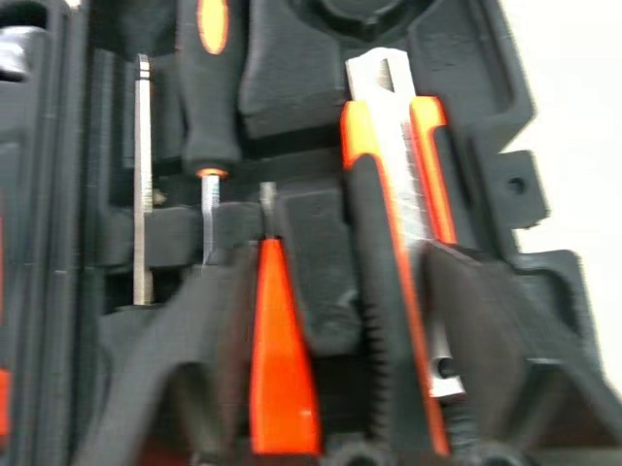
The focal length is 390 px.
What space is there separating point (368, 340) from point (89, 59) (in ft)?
0.469

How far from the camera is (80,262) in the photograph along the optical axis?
0.121 metres

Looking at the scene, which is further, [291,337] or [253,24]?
[253,24]

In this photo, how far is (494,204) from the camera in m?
0.103

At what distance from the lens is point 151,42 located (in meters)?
0.153

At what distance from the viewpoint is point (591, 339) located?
0.091 metres

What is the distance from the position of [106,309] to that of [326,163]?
85 millimetres

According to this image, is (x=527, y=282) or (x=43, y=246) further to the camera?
(x=43, y=246)

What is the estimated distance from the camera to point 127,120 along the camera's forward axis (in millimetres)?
141

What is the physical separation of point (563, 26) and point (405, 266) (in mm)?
114

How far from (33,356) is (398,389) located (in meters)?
0.109

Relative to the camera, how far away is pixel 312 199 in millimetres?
117

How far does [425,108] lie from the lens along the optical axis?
11.4 centimetres

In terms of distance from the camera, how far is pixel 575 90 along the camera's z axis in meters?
0.132

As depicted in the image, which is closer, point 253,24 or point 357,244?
point 357,244

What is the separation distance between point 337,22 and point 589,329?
0.122m

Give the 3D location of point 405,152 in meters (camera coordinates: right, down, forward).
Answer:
(0.029, -0.025, 0.115)

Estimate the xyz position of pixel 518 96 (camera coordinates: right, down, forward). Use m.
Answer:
(0.059, -0.040, 0.106)

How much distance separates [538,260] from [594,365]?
0.037 meters

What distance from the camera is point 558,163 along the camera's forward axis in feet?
0.421

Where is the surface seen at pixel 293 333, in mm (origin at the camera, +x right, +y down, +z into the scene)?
(-5, 28, 109)
